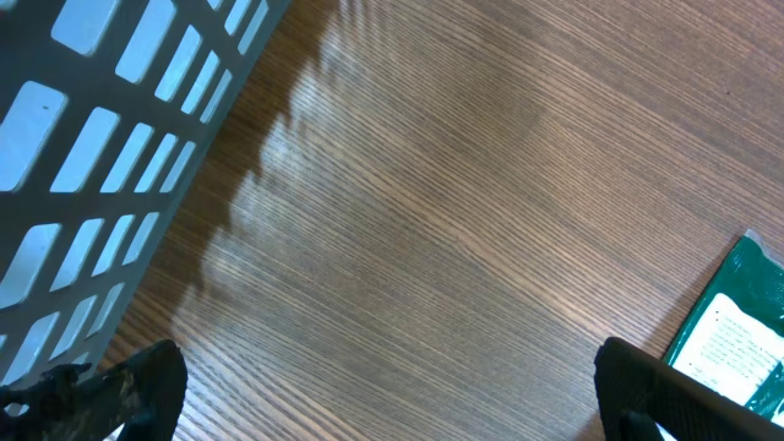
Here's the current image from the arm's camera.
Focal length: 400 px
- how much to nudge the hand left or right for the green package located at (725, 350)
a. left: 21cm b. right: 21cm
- b.
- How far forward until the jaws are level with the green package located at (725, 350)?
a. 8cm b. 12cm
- b.
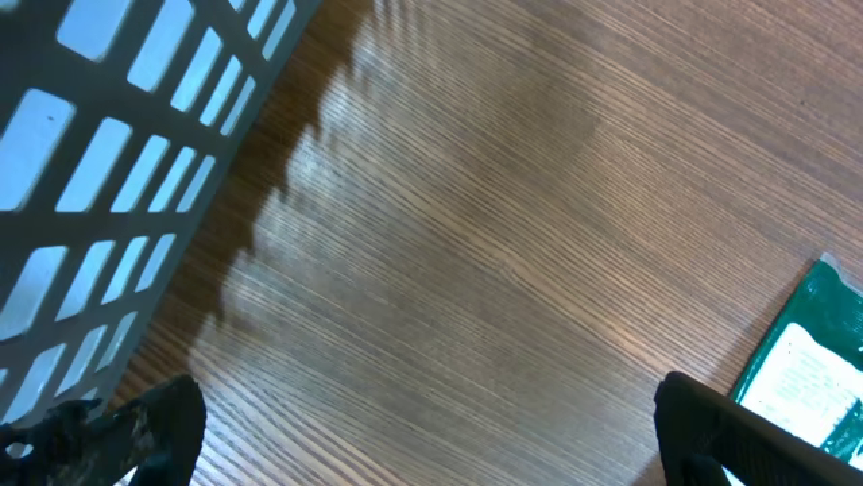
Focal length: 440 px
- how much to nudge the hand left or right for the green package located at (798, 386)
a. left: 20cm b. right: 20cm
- b.
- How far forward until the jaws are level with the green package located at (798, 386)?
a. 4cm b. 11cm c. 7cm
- b.
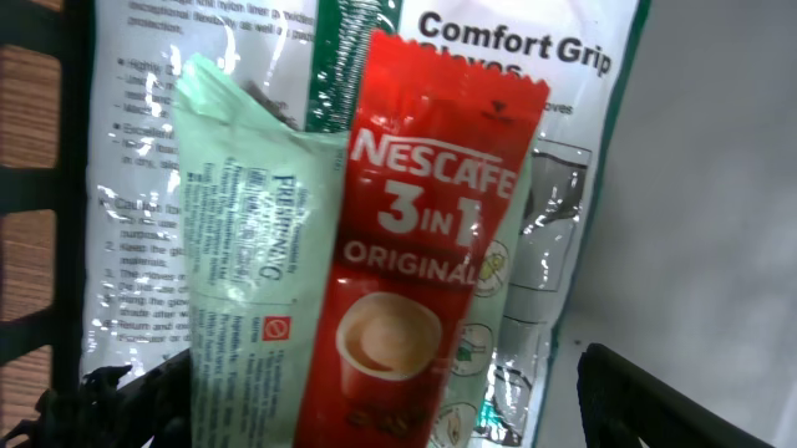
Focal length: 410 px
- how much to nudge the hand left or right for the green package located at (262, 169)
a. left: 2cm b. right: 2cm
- a.
